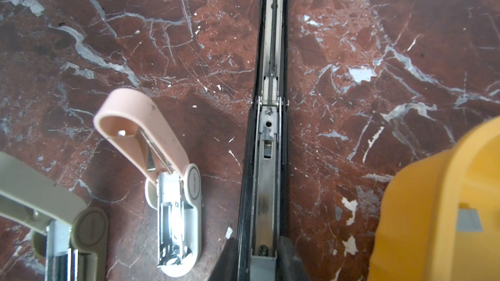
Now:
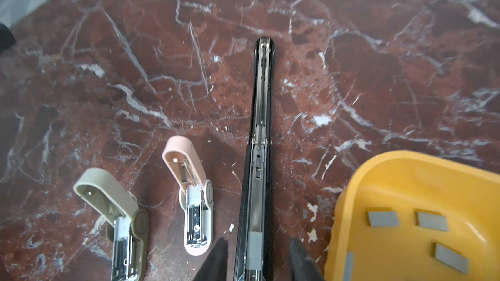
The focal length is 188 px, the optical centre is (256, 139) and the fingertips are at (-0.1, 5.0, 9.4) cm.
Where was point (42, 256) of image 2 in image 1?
out of view
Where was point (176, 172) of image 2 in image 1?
[132, 152]
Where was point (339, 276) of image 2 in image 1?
out of view
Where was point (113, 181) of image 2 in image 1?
[24, 172]
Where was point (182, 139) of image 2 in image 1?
[133, 98]
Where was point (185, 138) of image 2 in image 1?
[141, 97]
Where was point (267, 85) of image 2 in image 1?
[281, 18]
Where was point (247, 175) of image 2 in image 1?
[251, 154]
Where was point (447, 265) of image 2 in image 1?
out of view
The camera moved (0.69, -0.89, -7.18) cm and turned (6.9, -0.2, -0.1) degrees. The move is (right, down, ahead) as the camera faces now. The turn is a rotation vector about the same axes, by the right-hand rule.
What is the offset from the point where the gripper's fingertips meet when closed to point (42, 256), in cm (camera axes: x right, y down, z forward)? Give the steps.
Match in image 1: out of view, so can't triangulate
Estimated depth ≈ 19.7 cm
Right of the camera ≈ -22.5 cm
Down from the camera ≈ 11.5 cm
From the fingertips = (right, down, depth) - fingertips = (-22.5, 11.5, 19.7) - (-0.1, 5.0, 9.4) = (-22.4, 6.5, 10.3) cm
Would the fingertips close on that exact spot? no
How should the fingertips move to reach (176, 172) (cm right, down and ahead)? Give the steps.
Match in image 1: (132, 152)
Lens distortion: small
With the camera's turn undone = (132, 152) rotated by (-6.9, 0.2, 0.1) degrees = (131, 175)
Shift in x = 131 - 176 = -45 px
Pixels from centre = 131 - 256 = -125 px
Depth = (focal length · move right - pixels from centre · move ahead) / shift = (188 · 0.69 - (-125) · (-7.18)) / (-45) = (129.72 - 897.5) / (-45) = -767.78 / (-45) = 17.1 cm
Right of the camera ≈ -7.3 cm
Down from the camera ≈ 2.8 cm
From the fingertips = (right, down, depth) - fingertips = (-7.3, 2.8, 17.1) - (-0.1, 5.0, 9.4) = (-7.2, -2.2, 7.7) cm
Would the fingertips close on that exact spot? no
